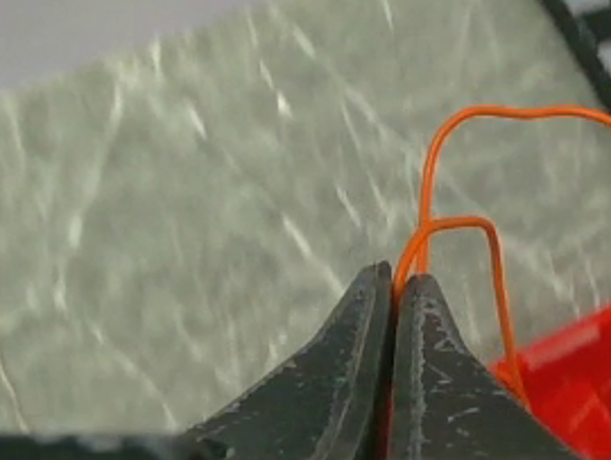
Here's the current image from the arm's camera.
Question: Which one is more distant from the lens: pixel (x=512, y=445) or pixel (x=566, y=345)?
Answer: Pixel (x=566, y=345).

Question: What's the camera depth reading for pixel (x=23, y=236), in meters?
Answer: 0.566 m.

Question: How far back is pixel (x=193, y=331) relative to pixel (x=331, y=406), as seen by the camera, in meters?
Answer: 0.450 m.

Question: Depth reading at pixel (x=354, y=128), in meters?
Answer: 0.611 m.

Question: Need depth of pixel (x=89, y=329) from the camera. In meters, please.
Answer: 0.539 m.

